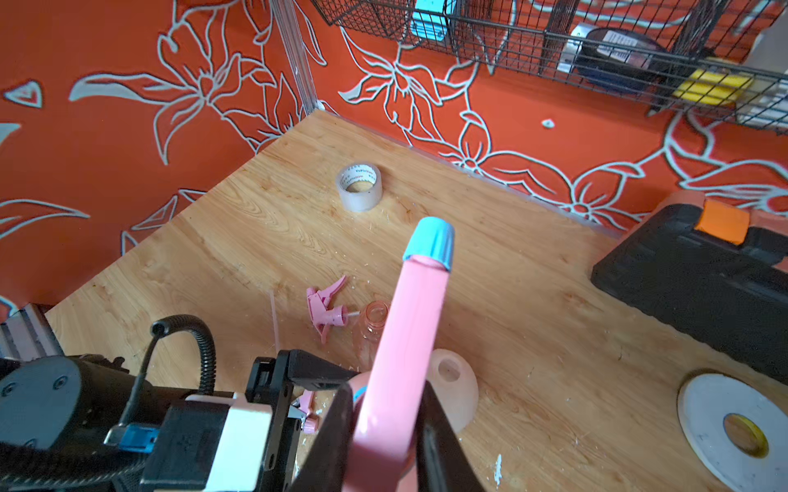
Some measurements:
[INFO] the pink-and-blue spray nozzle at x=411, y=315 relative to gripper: Right by 1 cm, up by 3 cm, back by 0 cm.
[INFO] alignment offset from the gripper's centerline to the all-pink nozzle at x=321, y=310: Left by 11 cm, down by 21 cm.
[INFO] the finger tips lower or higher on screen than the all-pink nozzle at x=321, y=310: Lower.
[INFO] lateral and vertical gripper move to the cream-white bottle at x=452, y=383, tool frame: Right by 6 cm, down by 14 cm.
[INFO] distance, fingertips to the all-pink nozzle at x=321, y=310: 37 cm.
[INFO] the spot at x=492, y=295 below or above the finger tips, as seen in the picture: Above.
